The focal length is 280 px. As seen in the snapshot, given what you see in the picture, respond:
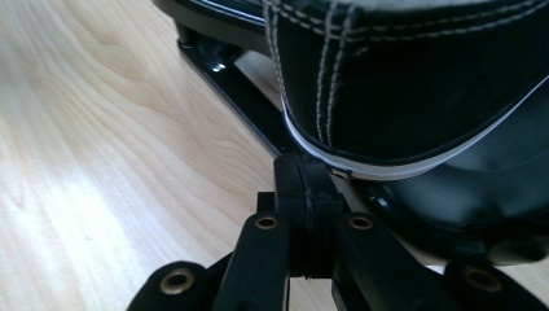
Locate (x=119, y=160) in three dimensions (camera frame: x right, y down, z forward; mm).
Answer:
(-127, 4, 232)

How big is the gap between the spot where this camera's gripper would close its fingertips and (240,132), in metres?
0.14

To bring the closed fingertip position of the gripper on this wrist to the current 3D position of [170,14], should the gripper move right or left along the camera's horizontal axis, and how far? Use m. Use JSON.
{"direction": "left", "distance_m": 0.072}

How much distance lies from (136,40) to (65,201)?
16.2 cm

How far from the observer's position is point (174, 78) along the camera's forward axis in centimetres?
26.2

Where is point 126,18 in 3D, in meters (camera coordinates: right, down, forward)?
(-0.150, -0.139, 0.284)

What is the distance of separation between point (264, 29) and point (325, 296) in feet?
0.59

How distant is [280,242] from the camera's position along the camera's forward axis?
6.6 cm

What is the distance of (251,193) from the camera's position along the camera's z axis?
0.23 metres

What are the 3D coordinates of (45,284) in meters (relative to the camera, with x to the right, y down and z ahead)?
(-0.161, 0.091, 0.197)

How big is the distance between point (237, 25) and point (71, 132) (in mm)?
183

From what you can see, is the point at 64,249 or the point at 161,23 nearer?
the point at 64,249

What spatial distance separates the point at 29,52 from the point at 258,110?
0.748 ft

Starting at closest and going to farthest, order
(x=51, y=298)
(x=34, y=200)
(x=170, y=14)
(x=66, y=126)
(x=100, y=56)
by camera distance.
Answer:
(x=170, y=14) → (x=51, y=298) → (x=34, y=200) → (x=66, y=126) → (x=100, y=56)

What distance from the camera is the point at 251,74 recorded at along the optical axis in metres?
0.26

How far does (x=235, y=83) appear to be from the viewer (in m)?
0.25

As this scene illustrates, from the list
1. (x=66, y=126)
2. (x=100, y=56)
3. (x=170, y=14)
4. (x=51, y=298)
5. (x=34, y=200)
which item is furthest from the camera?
(x=100, y=56)

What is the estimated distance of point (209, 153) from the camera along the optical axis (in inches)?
9.31

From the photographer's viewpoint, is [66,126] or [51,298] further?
[66,126]

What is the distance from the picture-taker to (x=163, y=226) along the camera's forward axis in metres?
0.21

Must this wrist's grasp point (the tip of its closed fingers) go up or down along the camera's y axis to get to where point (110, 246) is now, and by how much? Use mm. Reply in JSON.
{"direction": "down", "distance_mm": 61}

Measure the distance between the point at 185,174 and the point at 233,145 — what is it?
4.6cm

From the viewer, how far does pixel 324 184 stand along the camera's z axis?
0.09 metres

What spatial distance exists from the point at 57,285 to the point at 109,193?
7.0 cm

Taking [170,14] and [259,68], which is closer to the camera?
[170,14]

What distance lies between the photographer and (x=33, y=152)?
23.1cm

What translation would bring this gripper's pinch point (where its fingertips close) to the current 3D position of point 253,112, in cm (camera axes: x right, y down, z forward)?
(-2.7, -4.4, 13.0)
